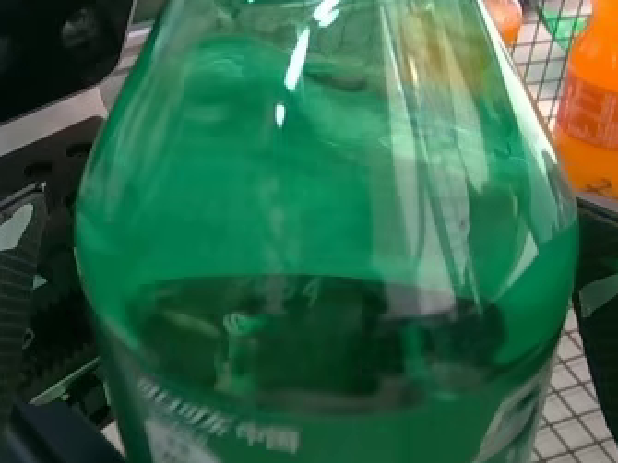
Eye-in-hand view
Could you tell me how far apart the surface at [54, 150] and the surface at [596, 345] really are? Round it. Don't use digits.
four inches
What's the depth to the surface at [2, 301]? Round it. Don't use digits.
three inches
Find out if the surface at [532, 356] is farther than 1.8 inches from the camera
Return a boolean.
true
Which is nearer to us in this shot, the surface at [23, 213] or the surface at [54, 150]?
the surface at [23, 213]
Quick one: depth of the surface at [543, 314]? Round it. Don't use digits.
three inches
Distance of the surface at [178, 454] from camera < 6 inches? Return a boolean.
true
